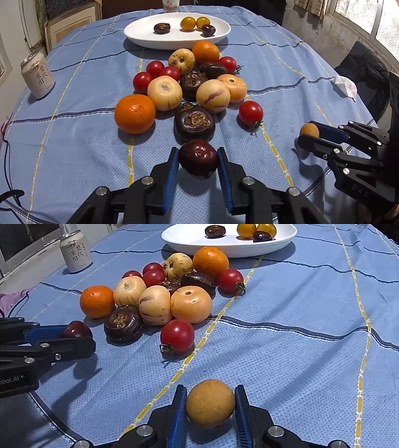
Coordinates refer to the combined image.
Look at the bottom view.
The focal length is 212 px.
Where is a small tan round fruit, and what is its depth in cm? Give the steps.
Pixel: (210, 403)
Edges: (190, 390), (229, 417)
Apparent size = √((229 − 190)² + (417 − 390)²) = 47 px
Physical size ≈ 2.6 cm
Depth = focal length × physical size / apparent size = 212 × 2.6 / 47 = 11.7 cm
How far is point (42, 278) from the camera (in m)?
1.016
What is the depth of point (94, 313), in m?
0.225
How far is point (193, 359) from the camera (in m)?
0.178
